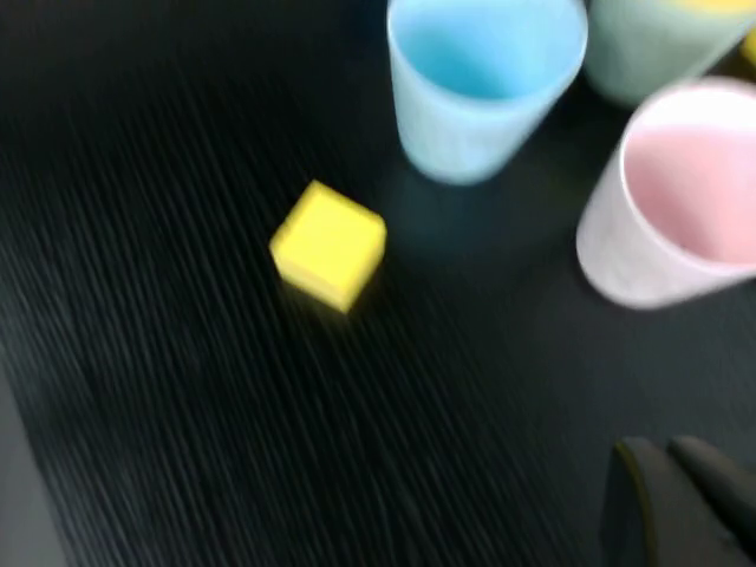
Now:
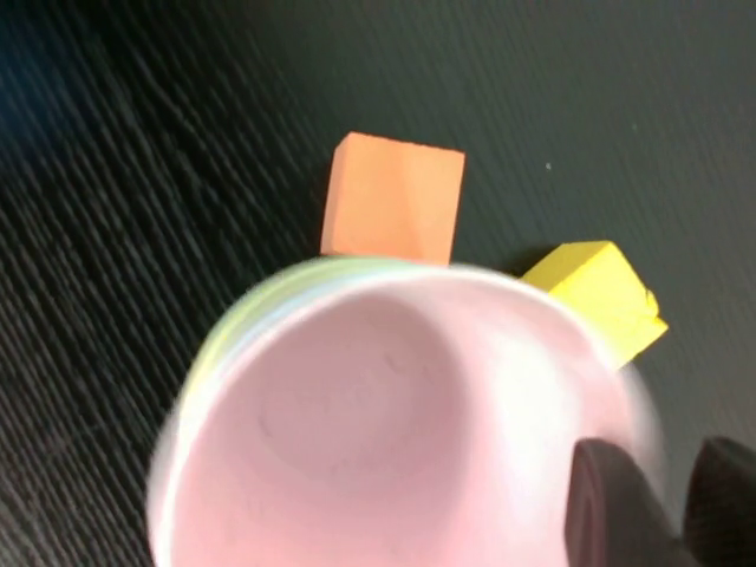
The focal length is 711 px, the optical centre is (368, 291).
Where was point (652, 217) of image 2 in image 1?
out of view
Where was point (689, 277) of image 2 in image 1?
out of view
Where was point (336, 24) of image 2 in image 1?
out of view
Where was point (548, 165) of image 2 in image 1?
out of view
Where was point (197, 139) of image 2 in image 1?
out of view
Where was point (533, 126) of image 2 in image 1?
out of view
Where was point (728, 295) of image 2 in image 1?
out of view
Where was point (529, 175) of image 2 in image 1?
out of view
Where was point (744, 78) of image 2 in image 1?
out of view
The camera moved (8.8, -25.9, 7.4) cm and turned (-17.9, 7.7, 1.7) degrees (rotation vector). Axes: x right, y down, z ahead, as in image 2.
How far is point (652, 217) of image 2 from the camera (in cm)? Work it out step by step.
Same point in image 1: out of view, so can't triangulate
Estimated depth ≈ 27.0 cm
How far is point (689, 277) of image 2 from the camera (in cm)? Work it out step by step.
Same point in image 1: out of view, so can't triangulate
Estimated depth ≈ 27.1 cm
